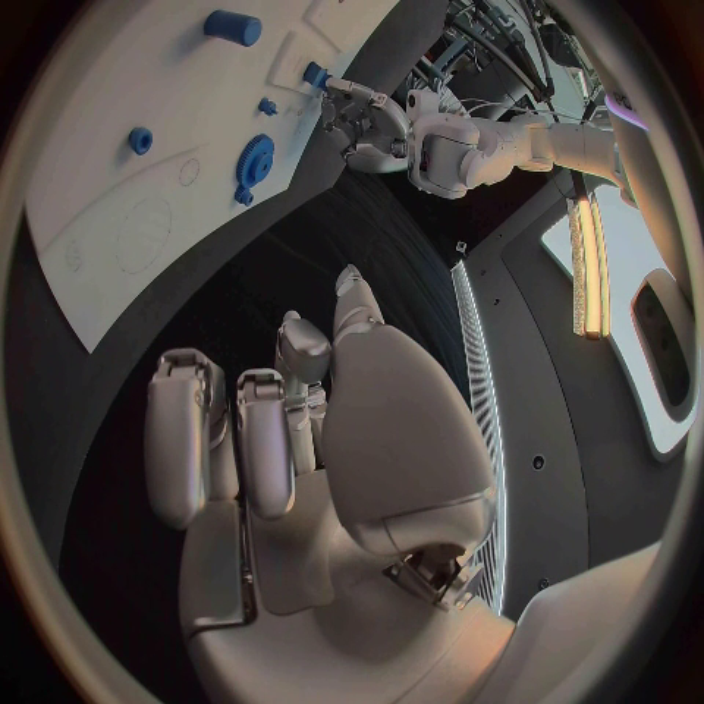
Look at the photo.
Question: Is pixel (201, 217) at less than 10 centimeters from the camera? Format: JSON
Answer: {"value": false}

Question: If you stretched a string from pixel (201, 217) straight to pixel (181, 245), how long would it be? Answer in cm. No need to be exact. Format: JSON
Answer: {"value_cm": 4}

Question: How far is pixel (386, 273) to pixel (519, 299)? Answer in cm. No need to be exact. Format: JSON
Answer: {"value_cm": 135}

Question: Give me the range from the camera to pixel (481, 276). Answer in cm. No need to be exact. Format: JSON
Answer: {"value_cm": 200}

